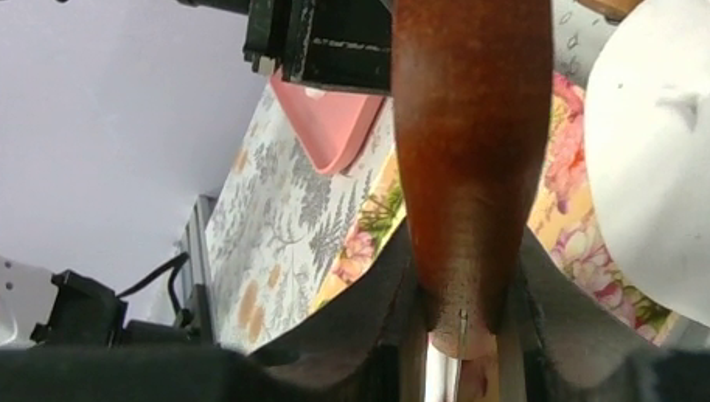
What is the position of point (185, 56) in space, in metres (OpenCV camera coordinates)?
(-0.202, -0.177, 0.847)

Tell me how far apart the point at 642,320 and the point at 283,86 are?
512 mm

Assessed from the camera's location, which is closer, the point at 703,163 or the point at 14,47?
the point at 703,163

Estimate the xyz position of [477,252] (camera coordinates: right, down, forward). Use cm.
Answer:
(1.5, 0.6, 8.3)

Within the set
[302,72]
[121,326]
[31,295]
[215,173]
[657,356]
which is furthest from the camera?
[215,173]

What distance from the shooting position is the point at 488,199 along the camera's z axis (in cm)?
7.0

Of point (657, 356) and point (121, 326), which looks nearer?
point (657, 356)

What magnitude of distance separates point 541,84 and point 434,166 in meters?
0.01

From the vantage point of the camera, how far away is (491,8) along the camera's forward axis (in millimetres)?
58

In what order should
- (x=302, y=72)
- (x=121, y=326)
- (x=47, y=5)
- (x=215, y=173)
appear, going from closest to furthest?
(x=302, y=72), (x=121, y=326), (x=47, y=5), (x=215, y=173)

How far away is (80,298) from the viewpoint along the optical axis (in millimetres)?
596

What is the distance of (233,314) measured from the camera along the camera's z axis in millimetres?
607

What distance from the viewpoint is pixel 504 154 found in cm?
6.4

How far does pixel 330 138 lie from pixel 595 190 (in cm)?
33.0

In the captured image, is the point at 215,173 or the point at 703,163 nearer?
the point at 703,163

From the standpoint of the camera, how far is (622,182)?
18.4cm

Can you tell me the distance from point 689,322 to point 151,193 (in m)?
0.81

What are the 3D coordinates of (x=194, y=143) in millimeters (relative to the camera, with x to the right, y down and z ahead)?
(-198, -75, 895)

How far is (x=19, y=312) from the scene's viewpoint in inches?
21.88

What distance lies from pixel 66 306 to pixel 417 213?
1.844ft

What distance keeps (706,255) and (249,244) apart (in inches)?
20.06

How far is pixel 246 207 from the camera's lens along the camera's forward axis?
2.244 feet

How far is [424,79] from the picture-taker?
62 millimetres
